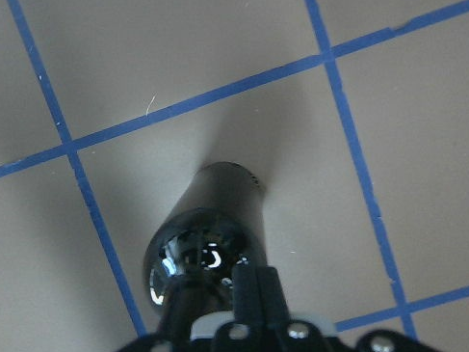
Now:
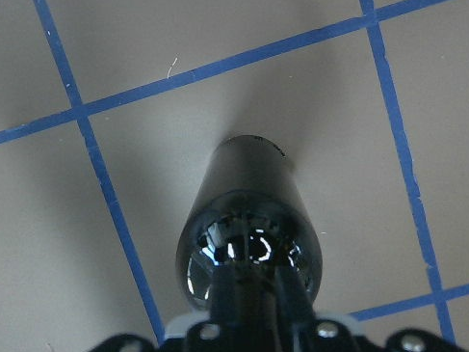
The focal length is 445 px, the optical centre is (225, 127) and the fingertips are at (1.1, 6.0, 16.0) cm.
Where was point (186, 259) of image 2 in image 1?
[148, 270]
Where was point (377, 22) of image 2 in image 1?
[333, 59]
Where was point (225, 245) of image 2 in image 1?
[182, 257]
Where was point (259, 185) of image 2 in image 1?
[220, 205]
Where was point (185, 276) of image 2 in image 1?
[148, 285]
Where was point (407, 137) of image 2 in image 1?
[366, 162]
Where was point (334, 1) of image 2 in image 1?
[294, 41]
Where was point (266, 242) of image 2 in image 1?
[217, 254]
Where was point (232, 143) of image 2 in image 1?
[207, 170]
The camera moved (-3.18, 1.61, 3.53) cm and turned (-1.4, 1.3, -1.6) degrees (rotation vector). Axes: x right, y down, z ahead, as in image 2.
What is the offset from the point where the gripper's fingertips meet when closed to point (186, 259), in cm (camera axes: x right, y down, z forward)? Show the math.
In image 1: (148, 270)
Lens distortion: small
Without the rotation = (148, 270) rotated by (1.4, -1.3, 1.6) degrees = (134, 256)
Disparity in x = 134 - 186 = -52 px
Pixels from centre = 134 - 225 = -91 px
Depth = (focal length * move right - pixels from centre * move ahead) / disparity = (445 * (-3.18) - (-91) * 3.53) / (-52) = (-1415.1 - (-321.23)) / (-52) = -1093.87 / (-52) = 21.0 cm
Right of the camera = (x - centre x) * depth / focal length = (186 - 225) * 21.0 / 445 = -1.8 cm
Down from the camera = (y - centre y) * depth / focal length = (259 - 127) * 21.0 / 445 = 6.2 cm
From the fingertips = (right, down, depth) - fingertips = (-1.8, 6.2, 21.0) - (1.1, 6.0, 16.0) = (-2.9, 0.2, 5.0) cm
Between the fingers? no
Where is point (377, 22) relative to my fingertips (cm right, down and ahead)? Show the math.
In image 1: (333, 59)
Lens distortion: small
Without the rotation = (333, 59) rotated by (1.4, -1.3, 1.6) degrees = (325, 51)
Disparity in x = 325 - 377 = -52 px
Pixels from centre = 325 - 225 = 100 px
Depth = (focal length * move right - pixels from centre * move ahead) / disparity = (445 * (-3.18) - 100 * 3.53) / (-52) = (-1415.1 - 353) / (-52) = -1768.1 / (-52) = 34.0 cm
Right of the camera = (x - centre x) * depth / focal length = (377 - 225) * 34.0 / 445 = 11.6 cm
Down from the camera = (y - centre y) * depth / focal length = (22 - 127) * 34.0 / 445 = -8.0 cm
From the fingertips = (right, down, depth) - fingertips = (11.6, -8.0, 34.0) - (1.1, 6.0, 16.0) = (10.5, -14.0, 18.0) cm
Between the fingers? no
